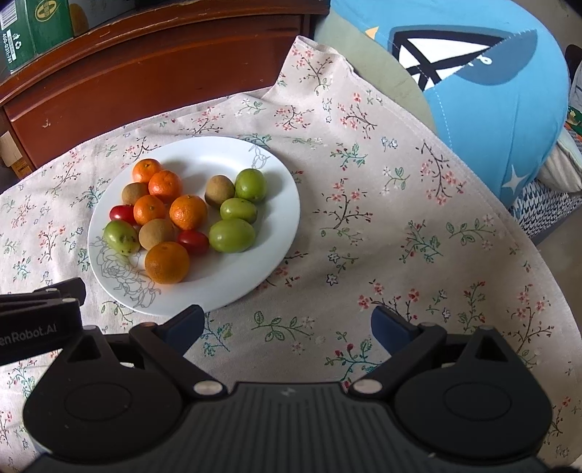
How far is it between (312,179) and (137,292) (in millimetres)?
201

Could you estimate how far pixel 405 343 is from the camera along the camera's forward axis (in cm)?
9.4

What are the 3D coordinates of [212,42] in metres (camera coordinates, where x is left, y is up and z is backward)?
(0.093, 0.254, -0.260)

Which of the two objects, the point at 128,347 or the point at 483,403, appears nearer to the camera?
the point at 483,403

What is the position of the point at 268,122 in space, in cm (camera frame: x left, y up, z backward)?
(2.4, 15.7, -32.5)

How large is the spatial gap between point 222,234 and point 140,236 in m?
0.073

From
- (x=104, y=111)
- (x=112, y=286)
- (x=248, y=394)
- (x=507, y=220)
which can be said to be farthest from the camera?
(x=104, y=111)

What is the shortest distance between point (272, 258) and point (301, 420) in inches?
6.48

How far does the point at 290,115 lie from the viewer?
336mm

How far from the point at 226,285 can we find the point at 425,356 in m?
0.155

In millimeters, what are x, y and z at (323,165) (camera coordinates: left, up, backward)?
(-40, 87, -287)

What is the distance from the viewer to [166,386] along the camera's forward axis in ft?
0.174

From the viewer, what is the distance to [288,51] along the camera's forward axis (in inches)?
12.08

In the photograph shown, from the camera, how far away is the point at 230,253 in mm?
215

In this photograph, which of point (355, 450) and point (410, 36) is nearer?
point (355, 450)

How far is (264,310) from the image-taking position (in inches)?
7.82

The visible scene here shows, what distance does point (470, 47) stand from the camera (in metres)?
0.120

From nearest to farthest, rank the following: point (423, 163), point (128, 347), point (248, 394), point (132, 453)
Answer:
1. point (132, 453)
2. point (248, 394)
3. point (128, 347)
4. point (423, 163)

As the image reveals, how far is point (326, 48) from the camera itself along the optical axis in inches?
10.74

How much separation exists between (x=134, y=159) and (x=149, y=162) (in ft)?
0.228

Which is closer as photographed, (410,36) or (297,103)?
(410,36)

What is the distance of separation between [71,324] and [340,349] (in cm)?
16.9

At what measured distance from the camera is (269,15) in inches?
9.82
